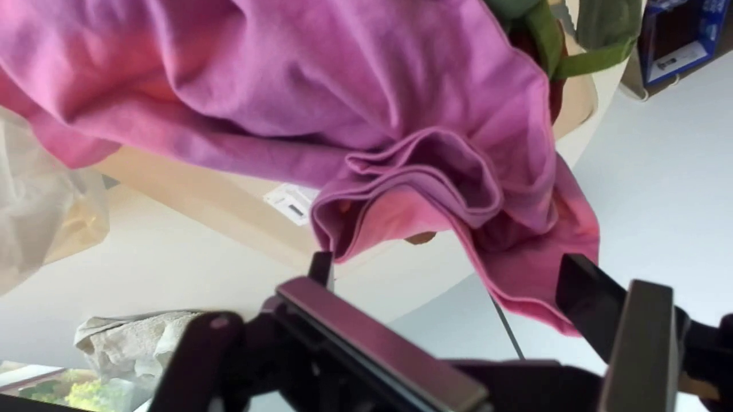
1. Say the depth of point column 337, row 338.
9.1cm
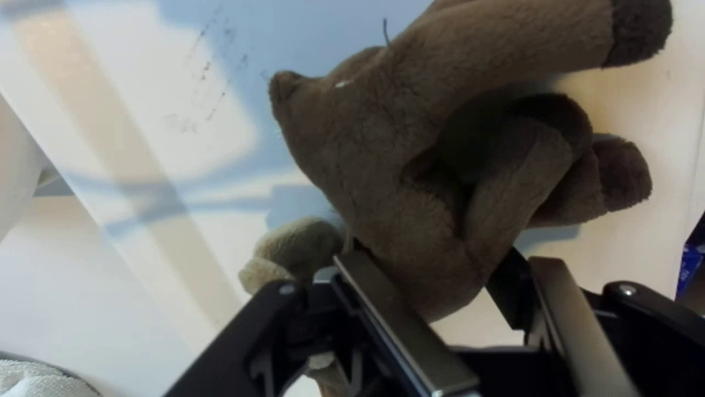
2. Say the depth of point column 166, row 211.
19.5cm
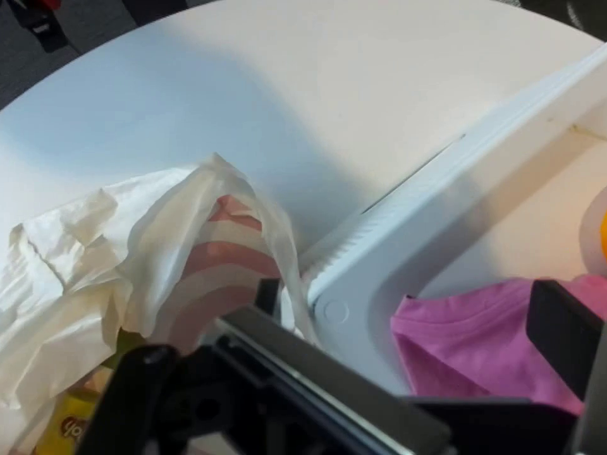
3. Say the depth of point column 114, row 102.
41.4cm
